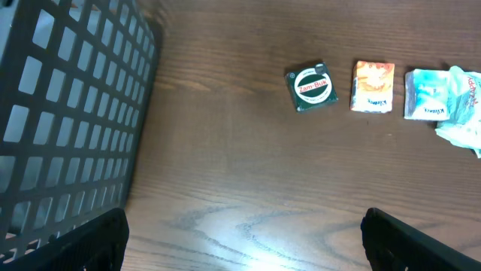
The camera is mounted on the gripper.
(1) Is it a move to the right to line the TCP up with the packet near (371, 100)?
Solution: Yes.
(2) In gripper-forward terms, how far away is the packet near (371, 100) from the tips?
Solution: 277 mm.
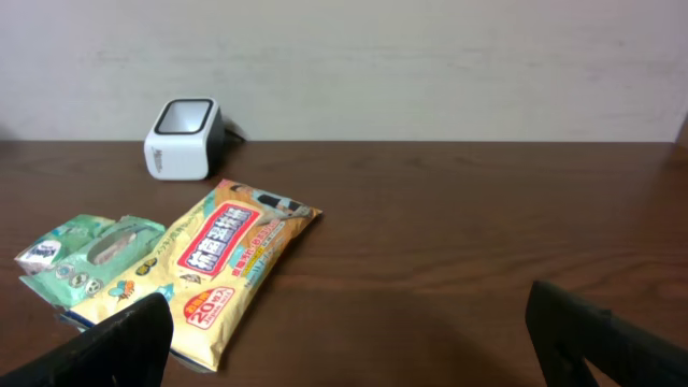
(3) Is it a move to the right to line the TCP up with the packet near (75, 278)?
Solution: No.
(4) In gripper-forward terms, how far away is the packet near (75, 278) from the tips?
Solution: 164 mm.
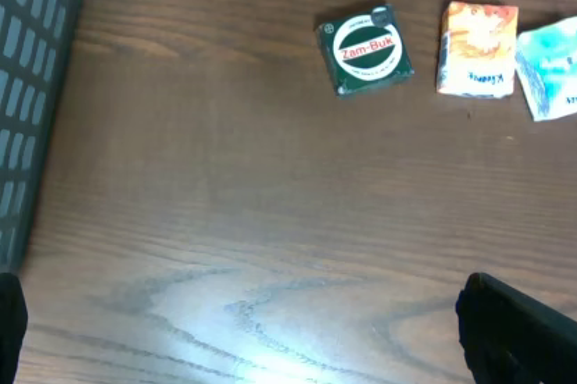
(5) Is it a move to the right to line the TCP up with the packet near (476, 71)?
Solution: Yes.
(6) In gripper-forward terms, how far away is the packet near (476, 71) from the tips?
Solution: 279 mm.
